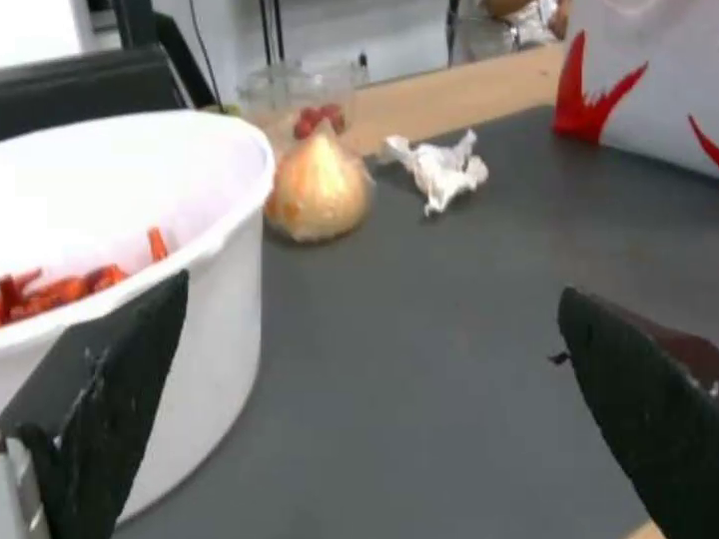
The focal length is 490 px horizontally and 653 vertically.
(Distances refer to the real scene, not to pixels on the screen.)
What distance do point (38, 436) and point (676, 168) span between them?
525 mm

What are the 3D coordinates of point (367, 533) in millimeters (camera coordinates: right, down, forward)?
(3, 83, 200)

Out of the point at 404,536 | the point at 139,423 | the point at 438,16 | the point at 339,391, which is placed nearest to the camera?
the point at 139,423

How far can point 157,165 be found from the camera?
0.327 meters

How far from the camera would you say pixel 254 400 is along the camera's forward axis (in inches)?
10.35

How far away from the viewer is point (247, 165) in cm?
28.4

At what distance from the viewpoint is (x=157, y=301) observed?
0.109 metres

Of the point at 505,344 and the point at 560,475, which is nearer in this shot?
the point at 560,475

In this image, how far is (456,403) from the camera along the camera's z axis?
0.254 meters

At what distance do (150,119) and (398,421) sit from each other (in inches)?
8.98

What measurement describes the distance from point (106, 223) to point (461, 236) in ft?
0.863

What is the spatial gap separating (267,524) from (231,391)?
2.11 inches

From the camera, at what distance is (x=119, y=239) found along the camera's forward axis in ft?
1.077

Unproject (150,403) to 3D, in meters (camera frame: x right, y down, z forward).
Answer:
(-0.047, 0.022, 0.105)

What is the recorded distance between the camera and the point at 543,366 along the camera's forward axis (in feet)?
0.890

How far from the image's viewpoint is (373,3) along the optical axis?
10.354 ft

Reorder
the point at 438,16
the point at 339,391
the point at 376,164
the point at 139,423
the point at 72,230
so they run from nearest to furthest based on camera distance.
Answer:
the point at 139,423, the point at 339,391, the point at 72,230, the point at 376,164, the point at 438,16

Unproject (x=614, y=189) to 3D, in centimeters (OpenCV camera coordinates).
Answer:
(22.2, -5.2, 43.9)

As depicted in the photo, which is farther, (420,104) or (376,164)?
(420,104)

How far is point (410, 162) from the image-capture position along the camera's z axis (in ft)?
1.556

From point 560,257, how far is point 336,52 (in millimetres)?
2973

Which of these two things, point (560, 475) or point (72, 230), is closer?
point (560, 475)

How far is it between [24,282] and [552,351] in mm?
327
